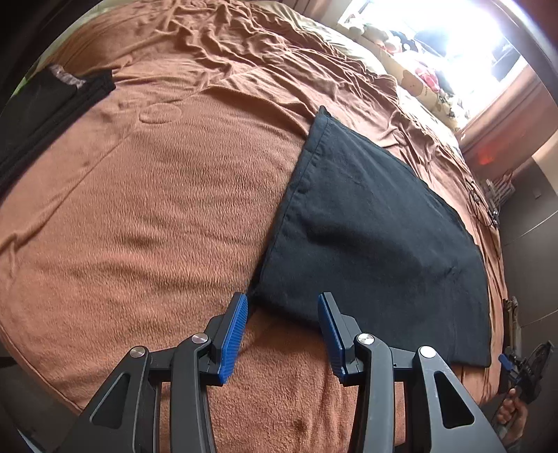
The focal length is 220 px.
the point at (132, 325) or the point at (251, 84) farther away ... the point at (251, 84)
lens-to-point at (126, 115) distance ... 170 mm
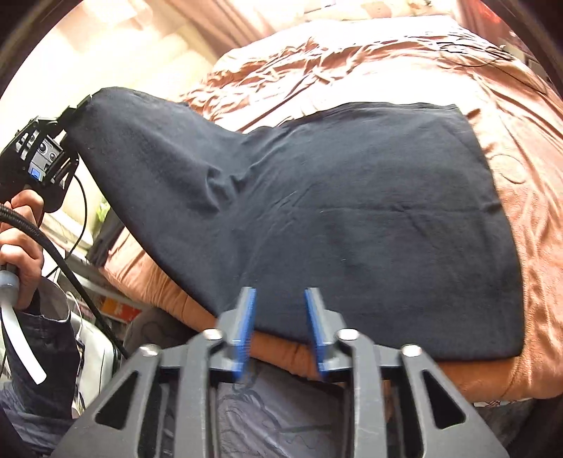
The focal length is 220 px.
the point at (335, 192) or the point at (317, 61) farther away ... the point at (317, 61)
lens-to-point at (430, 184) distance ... 187 mm
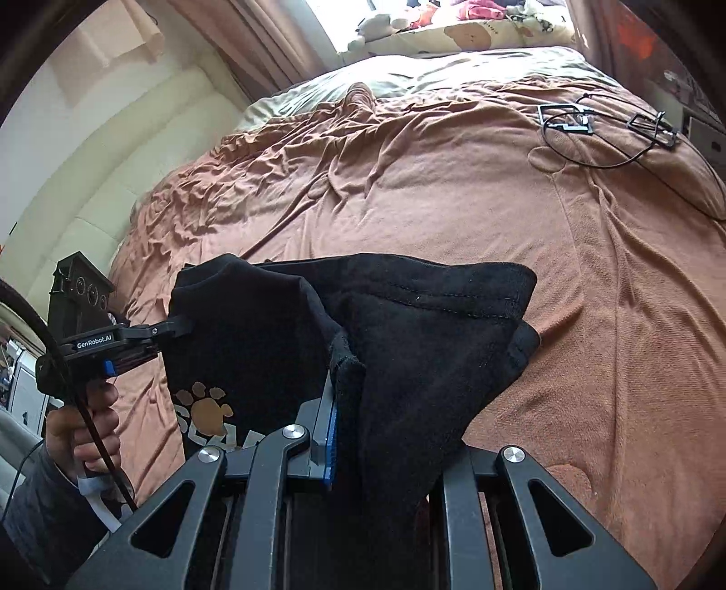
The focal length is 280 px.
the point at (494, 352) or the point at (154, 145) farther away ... the point at (154, 145)
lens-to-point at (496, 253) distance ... 257 mm
